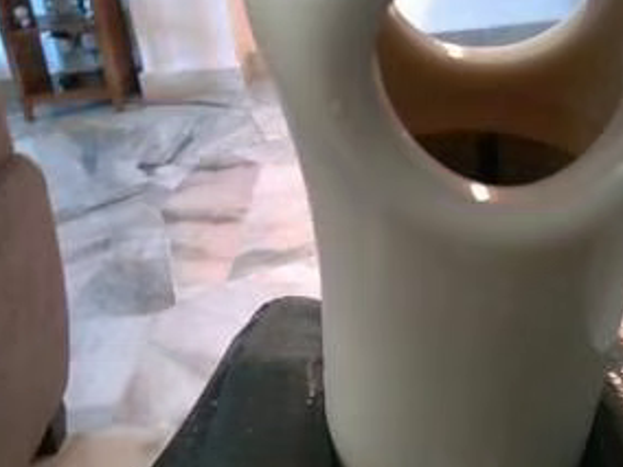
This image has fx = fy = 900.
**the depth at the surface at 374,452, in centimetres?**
Approximately 6.5 cm.

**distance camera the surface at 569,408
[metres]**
It's 0.062 m away.

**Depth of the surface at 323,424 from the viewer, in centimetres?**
6.9 cm.

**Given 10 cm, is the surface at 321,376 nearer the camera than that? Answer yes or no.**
Yes.

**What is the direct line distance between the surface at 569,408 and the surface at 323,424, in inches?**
~0.7 in

